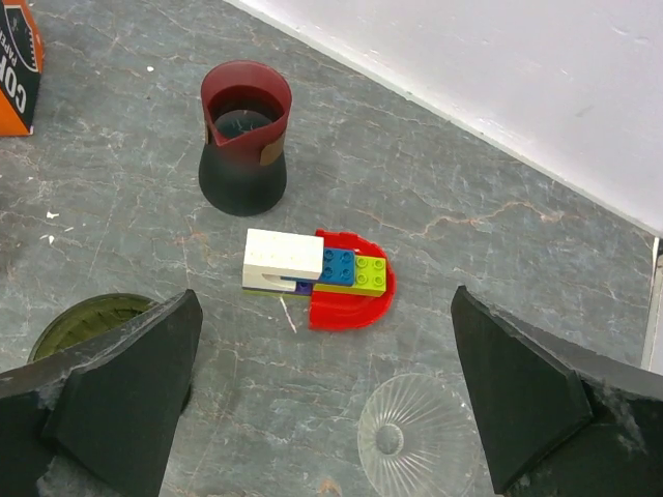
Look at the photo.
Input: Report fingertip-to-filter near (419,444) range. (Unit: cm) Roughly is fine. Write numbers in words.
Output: Thirty-one centimetres.
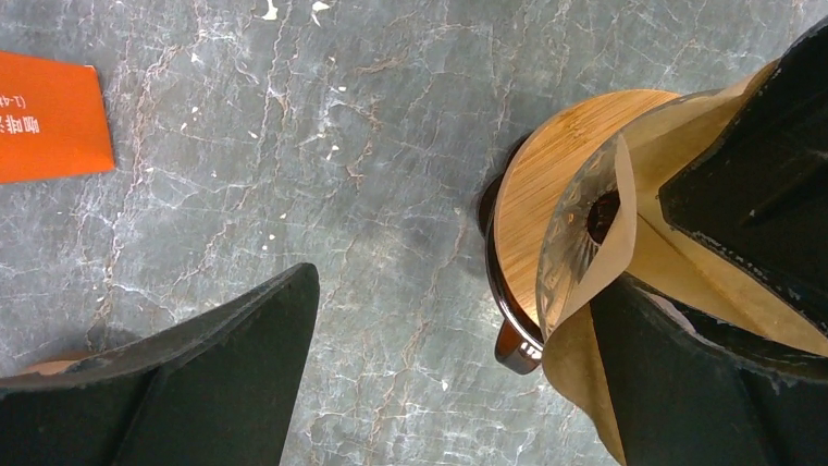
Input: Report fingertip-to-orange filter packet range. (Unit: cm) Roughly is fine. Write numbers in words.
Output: Nineteen centimetres.
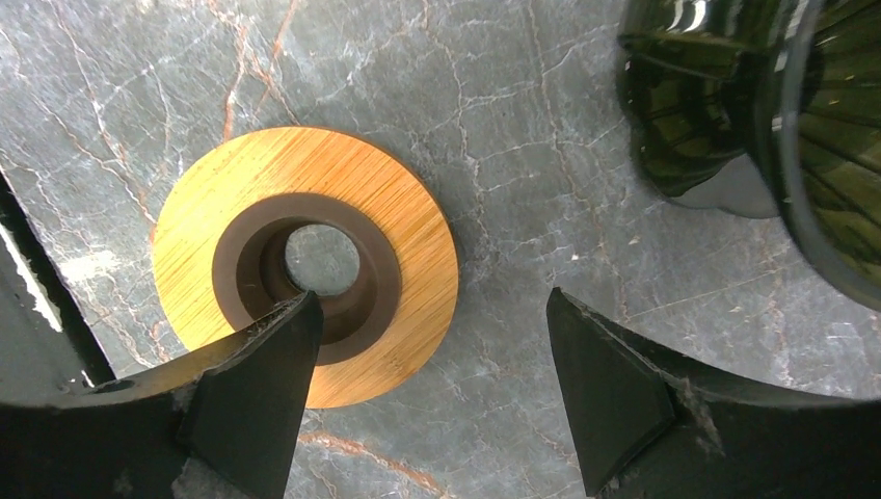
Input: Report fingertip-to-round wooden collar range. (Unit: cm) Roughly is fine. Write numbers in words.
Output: Six centimetres.
